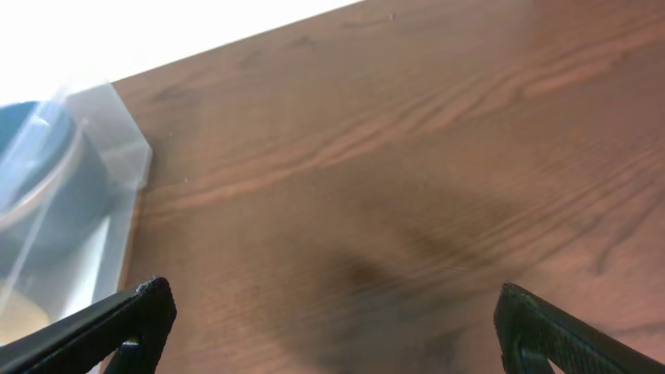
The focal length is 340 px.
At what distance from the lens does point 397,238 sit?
0.887 ft

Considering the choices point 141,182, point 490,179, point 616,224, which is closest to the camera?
point 616,224

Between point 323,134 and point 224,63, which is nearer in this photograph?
point 323,134

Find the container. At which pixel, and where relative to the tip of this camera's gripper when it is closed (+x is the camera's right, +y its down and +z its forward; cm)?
[109,135], offset (-22.8, -8.7, 25.2)

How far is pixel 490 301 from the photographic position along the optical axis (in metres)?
0.226

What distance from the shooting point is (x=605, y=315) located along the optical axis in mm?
207

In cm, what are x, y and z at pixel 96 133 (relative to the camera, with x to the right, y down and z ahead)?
(-22.7, -5.1, 32.5)

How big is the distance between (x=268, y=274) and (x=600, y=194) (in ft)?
0.878

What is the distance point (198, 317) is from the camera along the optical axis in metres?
0.260

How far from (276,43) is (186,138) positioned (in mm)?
228

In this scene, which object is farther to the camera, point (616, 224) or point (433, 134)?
point (433, 134)

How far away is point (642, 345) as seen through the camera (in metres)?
0.193

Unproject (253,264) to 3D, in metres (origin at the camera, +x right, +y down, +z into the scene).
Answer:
(-0.064, 0.066, 0.281)

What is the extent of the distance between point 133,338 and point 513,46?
18.51 inches

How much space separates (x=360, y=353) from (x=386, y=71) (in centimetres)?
33.2

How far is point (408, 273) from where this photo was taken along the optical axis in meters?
0.249

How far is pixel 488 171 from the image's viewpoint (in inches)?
11.58

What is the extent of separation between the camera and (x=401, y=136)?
0.344m
